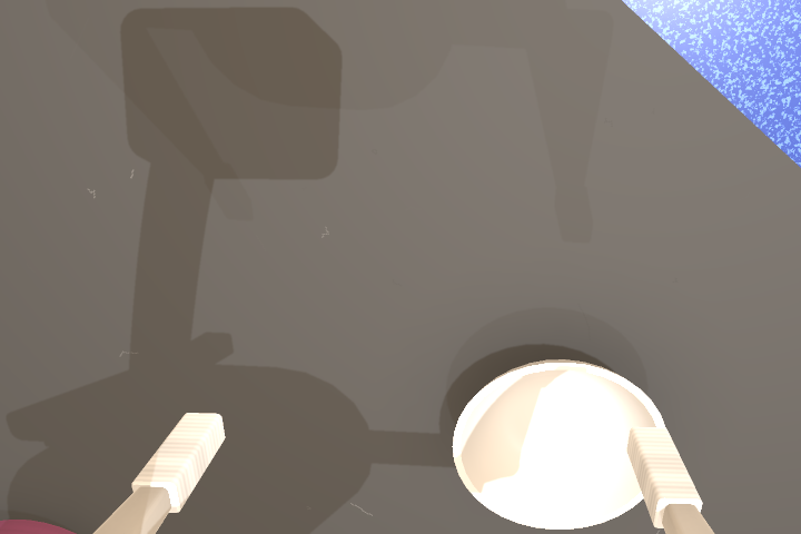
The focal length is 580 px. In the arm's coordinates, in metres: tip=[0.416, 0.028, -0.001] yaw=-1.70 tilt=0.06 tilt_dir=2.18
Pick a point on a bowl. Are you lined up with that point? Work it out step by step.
Bowl: at (553, 444)
Going straight down, the gripper lands at: (451, 300)
Offset right in the image ≈ 0.043 m
Offset up in the image ≈ -0.063 m
Image right, in the arm's axes = (cos(yaw), sin(yaw)) = (cos(-1.70), sin(-1.70)) = (-0.129, -0.992)
Image up, in the arm's axes = (-sin(yaw), cos(yaw)) = (0.992, -0.129)
Move = offset right × image right + offset up × image up = 0.043 × (-0.129, -0.992) + (-0.063) × (0.992, -0.129) = (-0.068, -0.035) m
Goal = tip + move = (0.416, 0.028) + (-0.068, -0.035) = (0.348, -0.007) m
Length of the move = √((-0.068)² + (-0.035)²) = 0.076 m
Lined up (within 0.02 m)? 0.076 ≥ 0.02, so no
